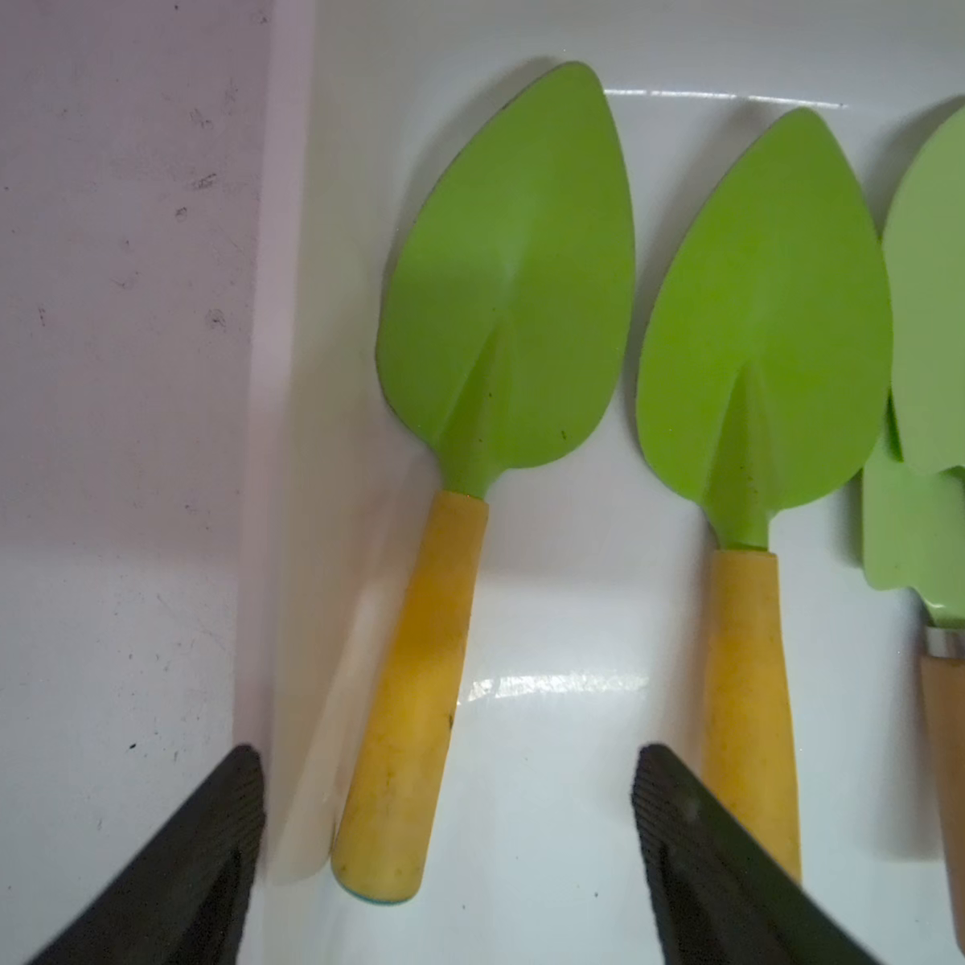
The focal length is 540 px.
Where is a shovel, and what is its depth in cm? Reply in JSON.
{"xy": [505, 316], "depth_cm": 15.3}
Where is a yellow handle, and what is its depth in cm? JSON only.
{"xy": [392, 795], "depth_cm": 13.5}
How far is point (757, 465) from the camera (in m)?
0.156
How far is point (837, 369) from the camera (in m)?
0.152
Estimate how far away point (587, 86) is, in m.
0.143
